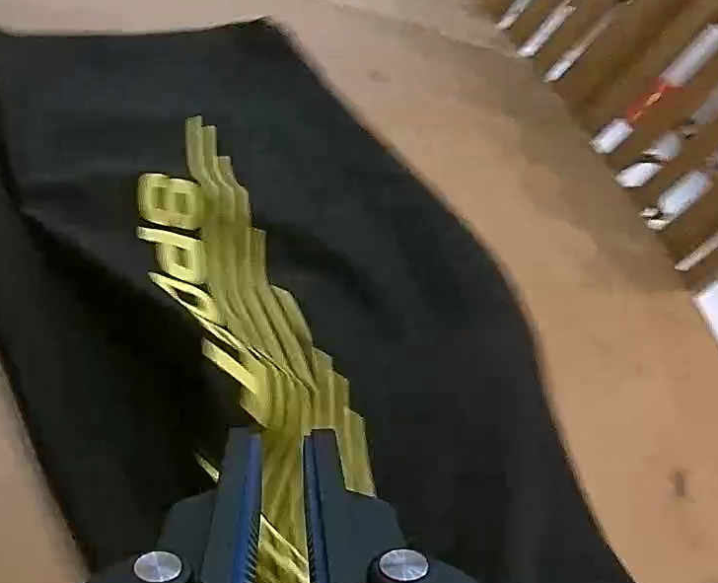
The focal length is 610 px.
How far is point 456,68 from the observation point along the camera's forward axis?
1.629ft

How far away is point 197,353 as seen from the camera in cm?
20.4

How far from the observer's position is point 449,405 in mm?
264

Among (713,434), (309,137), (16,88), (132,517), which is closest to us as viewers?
(132,517)

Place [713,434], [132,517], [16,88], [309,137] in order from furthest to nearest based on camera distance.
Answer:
[713,434] → [309,137] → [16,88] → [132,517]

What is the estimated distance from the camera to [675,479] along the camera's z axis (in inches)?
13.62

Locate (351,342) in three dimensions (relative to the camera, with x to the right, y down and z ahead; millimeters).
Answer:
(-3, 22, 262)

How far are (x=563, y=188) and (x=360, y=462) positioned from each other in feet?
1.109

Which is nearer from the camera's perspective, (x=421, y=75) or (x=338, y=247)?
(x=338, y=247)

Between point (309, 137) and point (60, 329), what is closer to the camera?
point (60, 329)

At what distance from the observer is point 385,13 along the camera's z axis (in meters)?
0.482

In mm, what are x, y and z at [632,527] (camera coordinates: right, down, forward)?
(157, 130, 295)

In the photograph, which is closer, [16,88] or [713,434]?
[16,88]

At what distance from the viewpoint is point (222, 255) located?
0.249 meters

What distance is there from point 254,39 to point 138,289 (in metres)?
0.202

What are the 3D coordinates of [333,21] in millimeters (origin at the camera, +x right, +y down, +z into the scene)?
(-15, -199, 413)

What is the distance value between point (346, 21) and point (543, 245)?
0.220 m

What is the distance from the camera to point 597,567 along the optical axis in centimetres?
26.6

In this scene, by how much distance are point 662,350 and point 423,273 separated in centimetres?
25.4

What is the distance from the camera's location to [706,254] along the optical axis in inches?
23.96

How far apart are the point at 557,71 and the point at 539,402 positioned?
557 millimetres

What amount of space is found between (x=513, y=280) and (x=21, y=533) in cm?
28.5

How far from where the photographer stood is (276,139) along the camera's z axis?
12.03 inches
